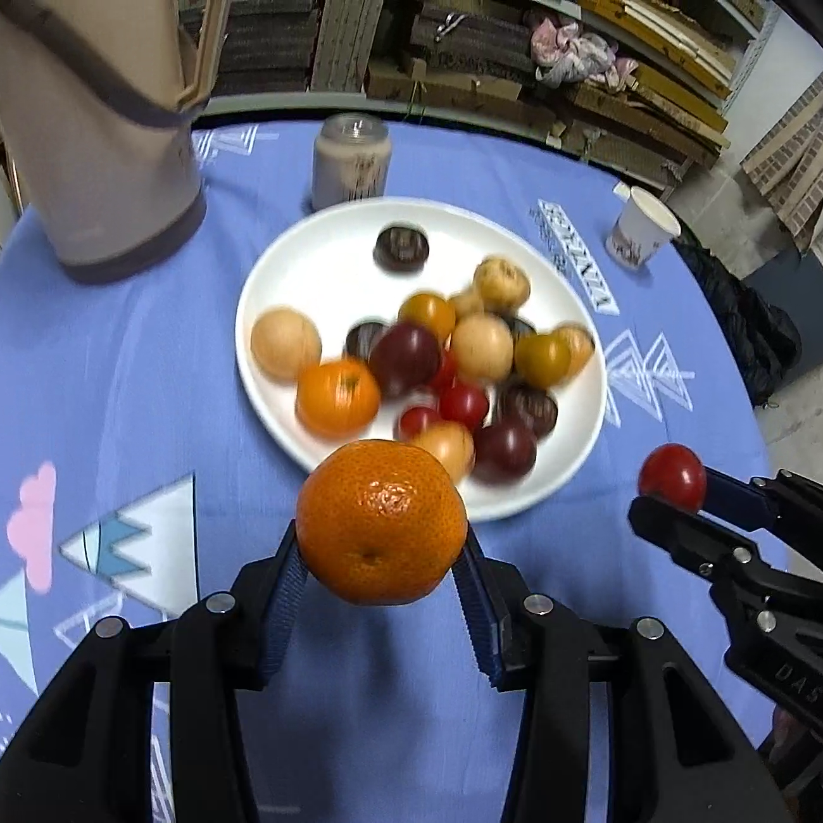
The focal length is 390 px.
### The small orange fruit @ (380, 515) width? Tell me briefly.
Probably around 0.045 metres.

### which one is more distant the red tomato @ (672, 473) or the small orange fruit @ (380, 515)
Answer in a sentence.
I'd go with the red tomato.

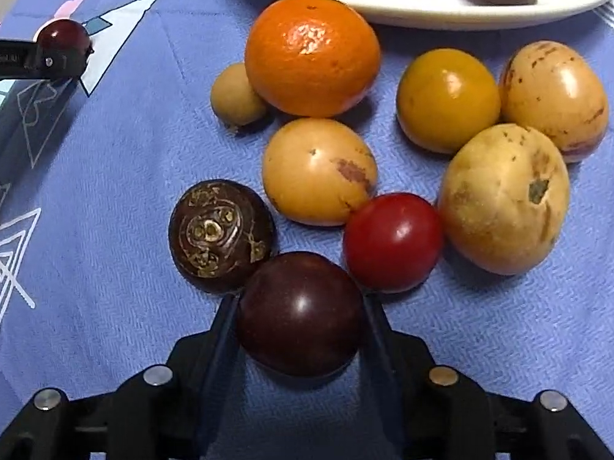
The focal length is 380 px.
### The red tomato @ (394, 236) width? Tell me briefly.
Probably around 0.031 metres.

